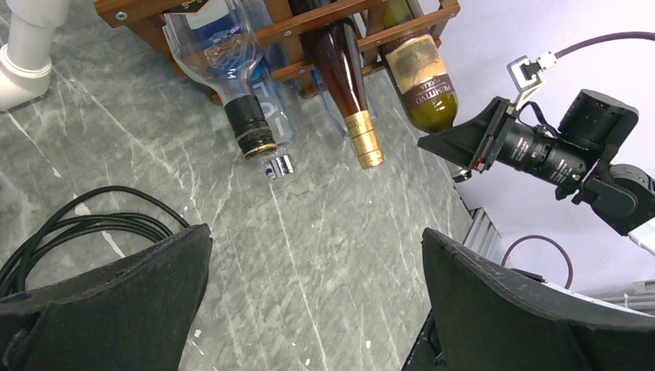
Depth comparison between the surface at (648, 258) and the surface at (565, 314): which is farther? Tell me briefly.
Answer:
The surface at (648, 258) is the farther one.
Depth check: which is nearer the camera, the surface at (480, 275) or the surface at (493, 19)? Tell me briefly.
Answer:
The surface at (480, 275) is closer to the camera.
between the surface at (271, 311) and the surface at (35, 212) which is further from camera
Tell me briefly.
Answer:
The surface at (271, 311).
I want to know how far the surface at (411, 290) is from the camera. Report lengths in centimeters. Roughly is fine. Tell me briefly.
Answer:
60 centimetres from the camera.
